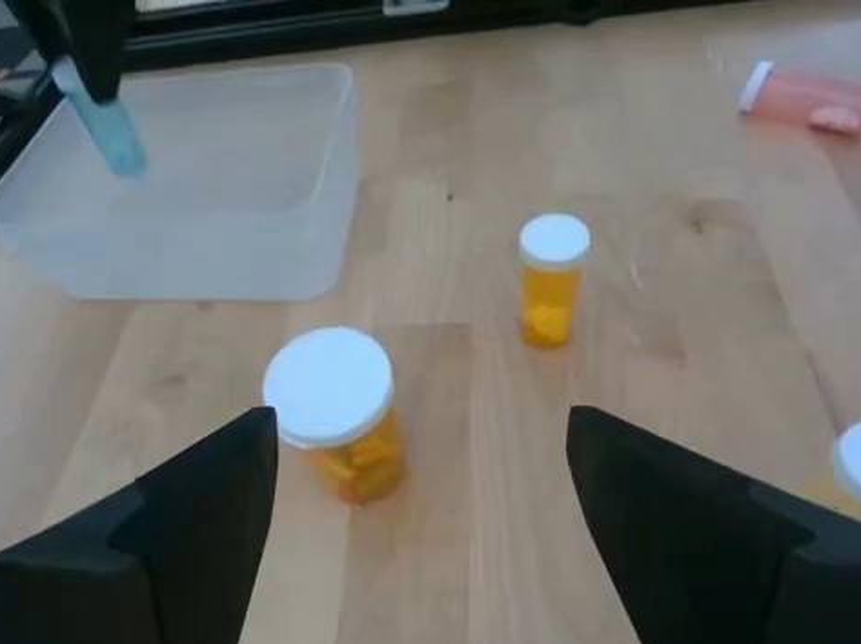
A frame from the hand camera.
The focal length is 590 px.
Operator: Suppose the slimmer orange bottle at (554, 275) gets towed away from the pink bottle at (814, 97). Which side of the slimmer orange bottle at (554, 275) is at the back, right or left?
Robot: right
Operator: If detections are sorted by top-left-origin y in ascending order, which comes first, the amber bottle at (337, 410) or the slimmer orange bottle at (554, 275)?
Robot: the slimmer orange bottle
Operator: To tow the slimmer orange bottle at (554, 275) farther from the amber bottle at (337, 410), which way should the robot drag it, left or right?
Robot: right
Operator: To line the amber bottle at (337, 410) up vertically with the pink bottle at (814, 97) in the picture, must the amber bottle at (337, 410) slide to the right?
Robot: yes
